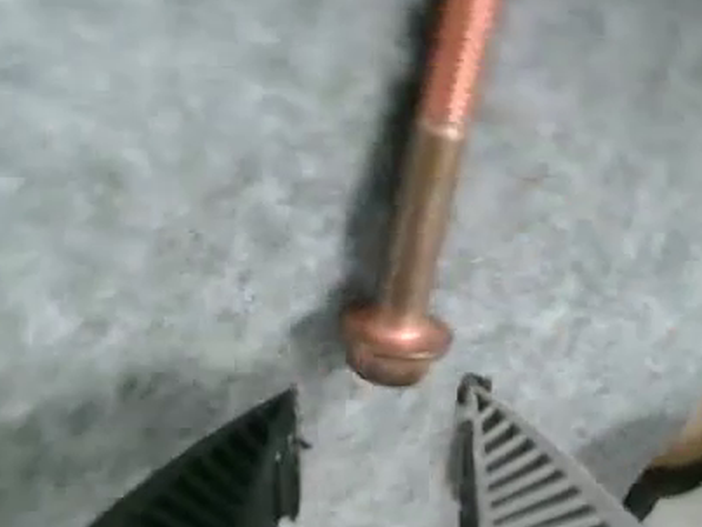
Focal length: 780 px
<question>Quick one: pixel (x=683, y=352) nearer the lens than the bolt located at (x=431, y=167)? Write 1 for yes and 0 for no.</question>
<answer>0</answer>
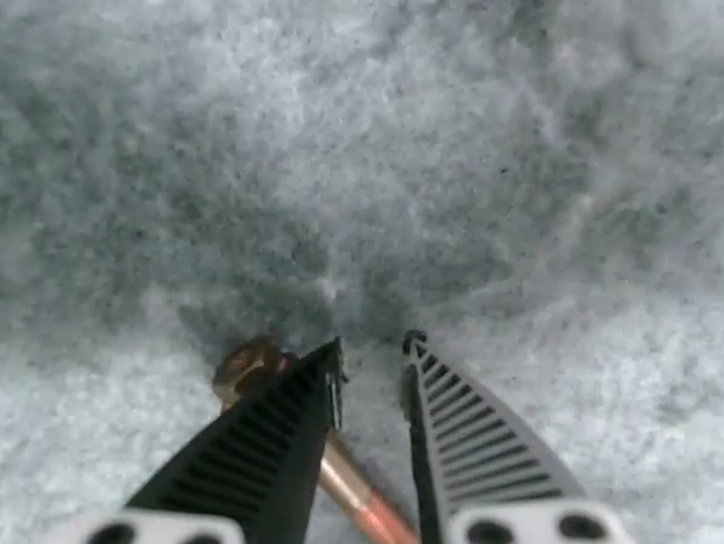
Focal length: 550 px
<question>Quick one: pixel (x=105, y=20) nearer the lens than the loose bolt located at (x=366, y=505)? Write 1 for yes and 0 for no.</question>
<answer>1</answer>
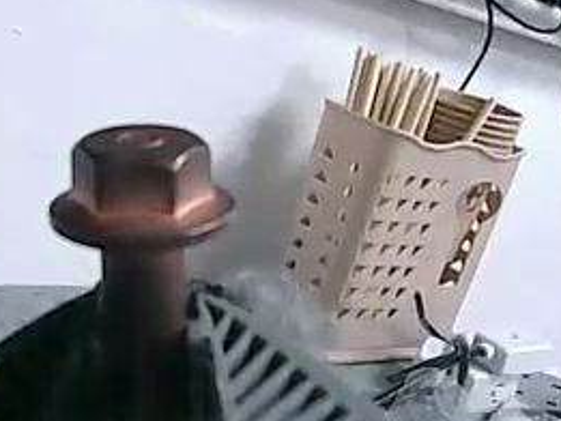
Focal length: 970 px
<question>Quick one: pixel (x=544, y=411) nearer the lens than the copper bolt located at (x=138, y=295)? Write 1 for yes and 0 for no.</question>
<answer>0</answer>
